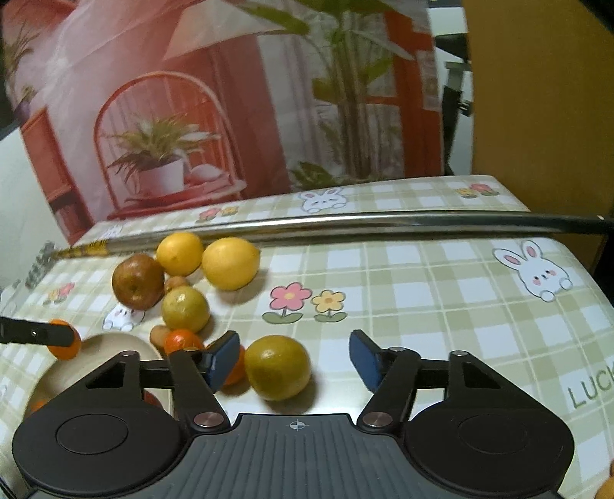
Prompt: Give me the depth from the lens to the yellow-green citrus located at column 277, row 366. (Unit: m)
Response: 0.181m

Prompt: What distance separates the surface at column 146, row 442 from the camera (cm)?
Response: 4.4cm

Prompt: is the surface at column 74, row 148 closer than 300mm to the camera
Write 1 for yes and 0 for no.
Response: 0

